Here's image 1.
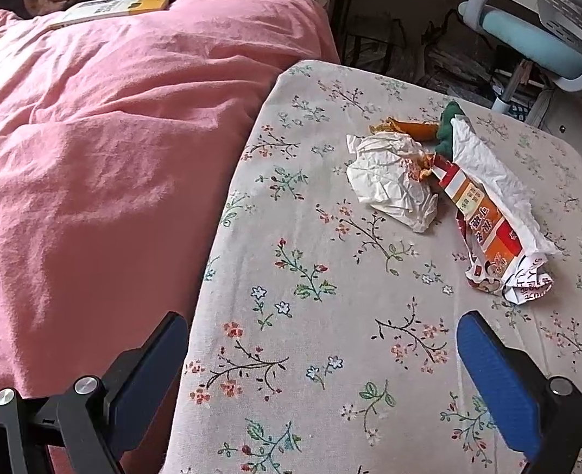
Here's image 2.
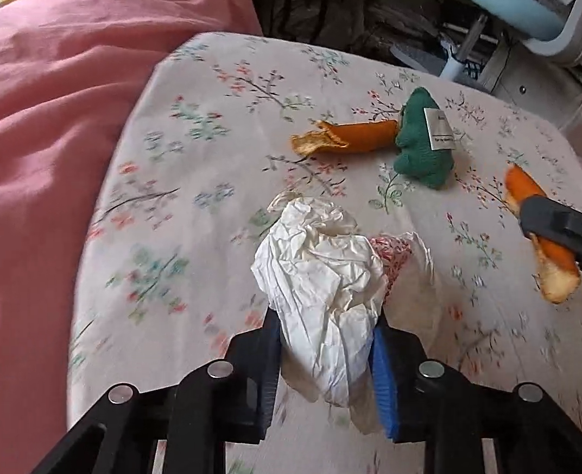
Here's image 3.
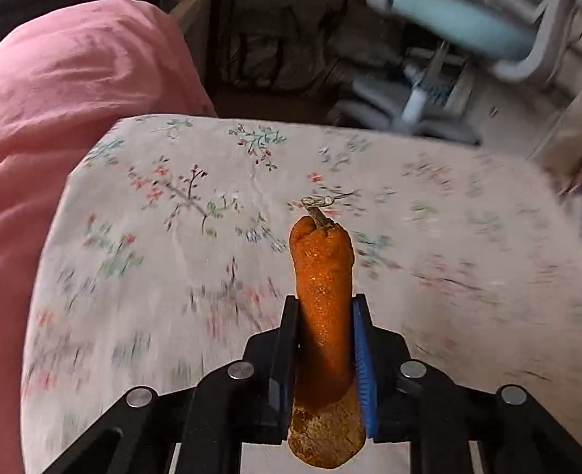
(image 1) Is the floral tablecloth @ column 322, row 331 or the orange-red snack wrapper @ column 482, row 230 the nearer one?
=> the floral tablecloth
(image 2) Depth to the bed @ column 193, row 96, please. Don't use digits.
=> twenty-two centimetres
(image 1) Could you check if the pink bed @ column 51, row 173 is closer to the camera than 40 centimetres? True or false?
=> true
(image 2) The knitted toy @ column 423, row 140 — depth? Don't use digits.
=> twenty-one centimetres
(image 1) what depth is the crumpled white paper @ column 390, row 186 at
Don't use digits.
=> twenty-six centimetres
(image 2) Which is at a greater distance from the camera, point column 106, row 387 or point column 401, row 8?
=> point column 401, row 8
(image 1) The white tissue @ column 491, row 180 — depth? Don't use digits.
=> twenty-seven centimetres
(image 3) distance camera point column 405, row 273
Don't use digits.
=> twenty-two centimetres
